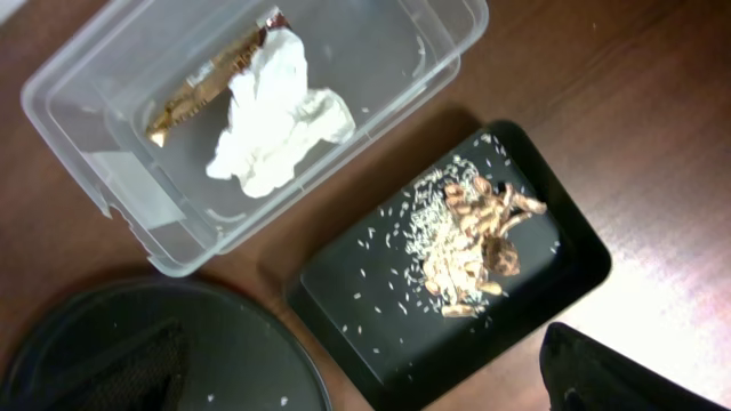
- Under 0.43 m from my fingertips to the black tray near (x=435, y=348)?
1: Yes
2: No
- 1
- Under 0.1 m from my fingertips to the white tissue?
1: Yes
2: No
- 2
